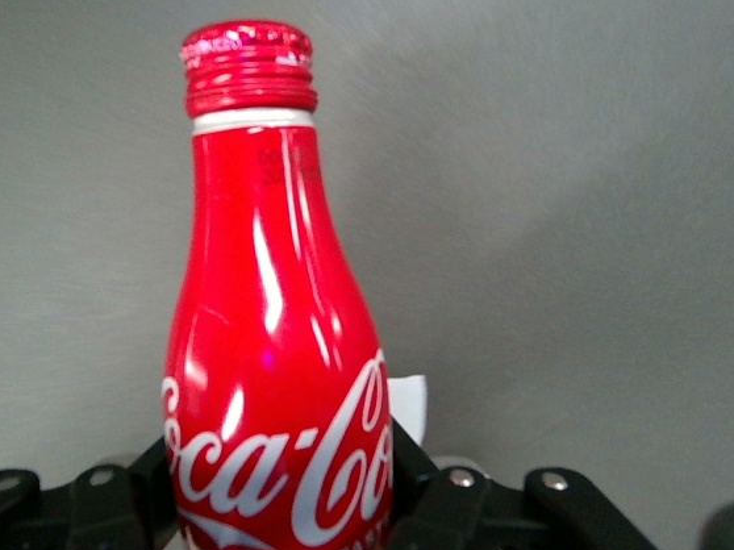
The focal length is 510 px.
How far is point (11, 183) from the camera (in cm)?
18.3
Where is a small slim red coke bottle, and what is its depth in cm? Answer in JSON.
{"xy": [276, 400], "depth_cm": 9.7}
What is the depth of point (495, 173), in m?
0.177
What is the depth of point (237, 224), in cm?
10.2
